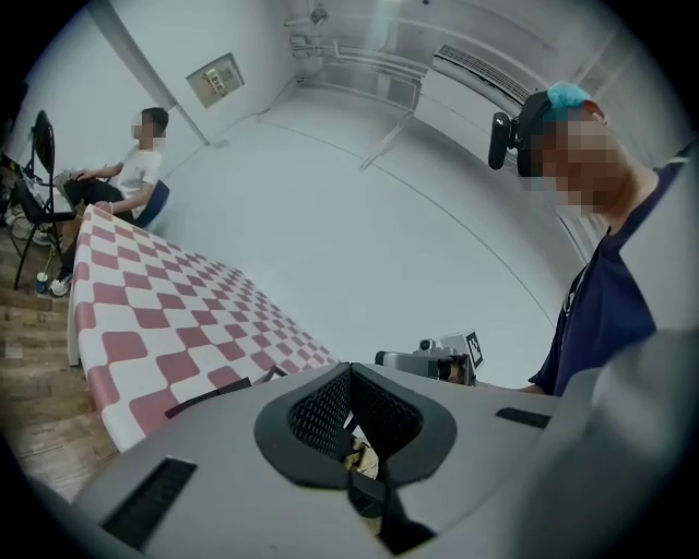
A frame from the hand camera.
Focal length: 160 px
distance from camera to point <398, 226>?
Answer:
113.5 cm
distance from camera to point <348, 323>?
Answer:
103.5 cm
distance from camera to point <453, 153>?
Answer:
128.1 cm
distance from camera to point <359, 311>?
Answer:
104.6 cm
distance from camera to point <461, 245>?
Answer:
111.5 cm
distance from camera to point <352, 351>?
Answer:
100.9 cm
